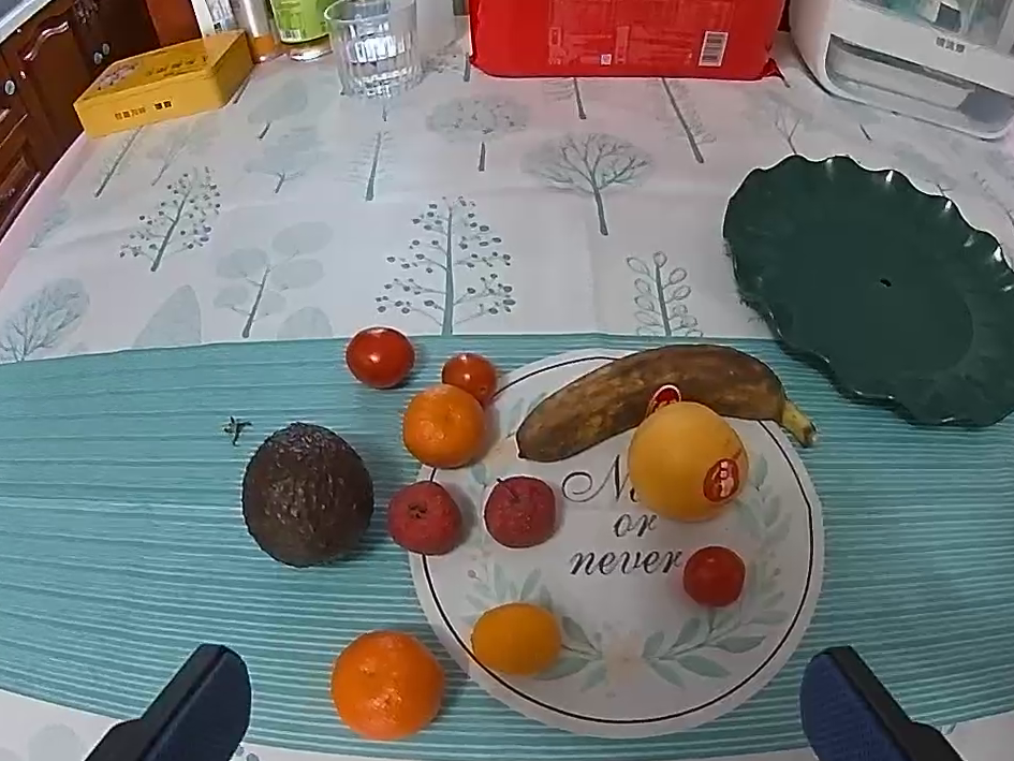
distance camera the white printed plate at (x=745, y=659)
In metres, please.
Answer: Approx. 0.279 metres
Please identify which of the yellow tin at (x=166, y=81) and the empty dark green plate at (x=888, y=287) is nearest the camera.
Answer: The empty dark green plate
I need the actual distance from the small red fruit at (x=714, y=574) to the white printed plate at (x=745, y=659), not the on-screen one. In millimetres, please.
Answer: Approx. 44 millimetres
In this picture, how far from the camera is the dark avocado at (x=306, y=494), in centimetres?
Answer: Approx. 26.4 centimetres
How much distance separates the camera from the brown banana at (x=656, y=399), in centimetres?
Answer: Approx. 31.9 centimetres
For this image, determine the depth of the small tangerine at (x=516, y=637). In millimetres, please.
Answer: Approx. 264 millimetres
